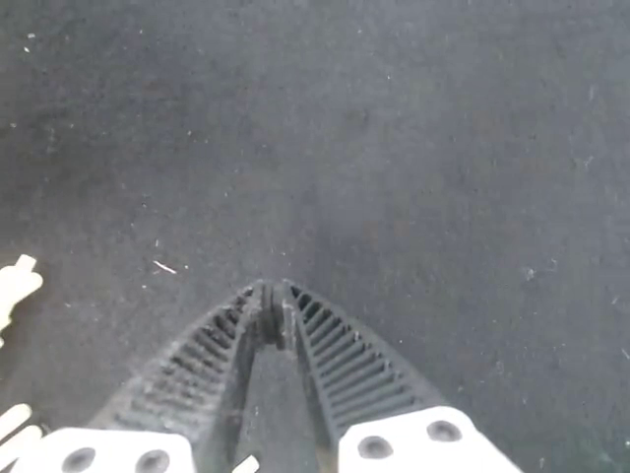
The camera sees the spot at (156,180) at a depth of 15.9 cm.
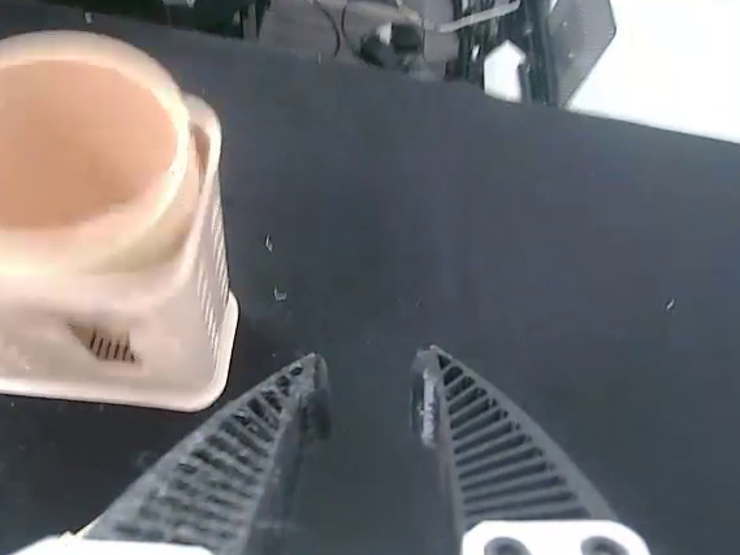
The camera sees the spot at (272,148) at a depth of 36.6 cm.
